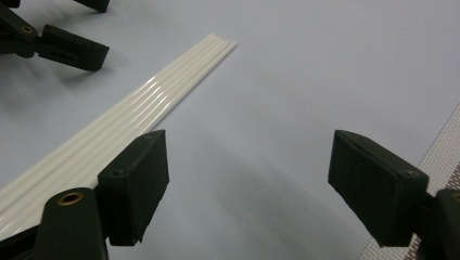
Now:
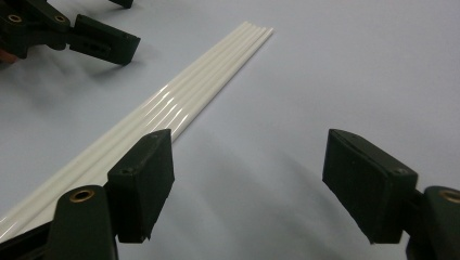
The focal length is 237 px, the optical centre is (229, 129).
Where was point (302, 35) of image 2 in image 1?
[262, 49]
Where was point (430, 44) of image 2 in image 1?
[372, 64]
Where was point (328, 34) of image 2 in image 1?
[286, 49]
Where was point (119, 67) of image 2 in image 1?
[89, 73]
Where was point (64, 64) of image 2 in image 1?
[36, 67]
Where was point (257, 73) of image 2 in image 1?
[217, 84]
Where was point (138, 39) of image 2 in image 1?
[106, 48]
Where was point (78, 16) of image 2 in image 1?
[46, 27]
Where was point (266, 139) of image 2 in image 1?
[217, 147]
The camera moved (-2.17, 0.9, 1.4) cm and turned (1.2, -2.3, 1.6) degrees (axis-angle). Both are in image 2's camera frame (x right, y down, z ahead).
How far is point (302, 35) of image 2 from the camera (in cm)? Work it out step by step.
In image 1: (262, 49)
Lens distortion: small
Without the rotation = (262, 49) rotated by (-1.2, 2.3, -1.6) degrees = (269, 53)
Parallax in x = 269 - 302 = -33 px
Pixels from centre = 269 - 229 = 40 px
Depth = (focal length * move right - pixels from centre * move ahead) / parallax = (237 * (-2.17) - 40 * 1.4) / (-33) = (-514.29 - 56) / (-33) = -570.29 / (-33) = 17.3 cm
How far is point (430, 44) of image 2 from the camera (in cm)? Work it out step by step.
In image 1: (372, 64)
Lens distortion: small
Without the rotation = (372, 64) rotated by (-1.2, 2.3, -1.6) degrees = (383, 64)
Parallax in x = 383 - 430 = -47 px
Pixels from centre = 383 - 229 = 154 px
Depth = (focal length * move right - pixels from centre * move ahead) / parallax = (237 * (-2.17) - 154 * 1.4) / (-47) = (-514.29 - 215.6) / (-47) = -729.89 / (-47) = 15.5 cm
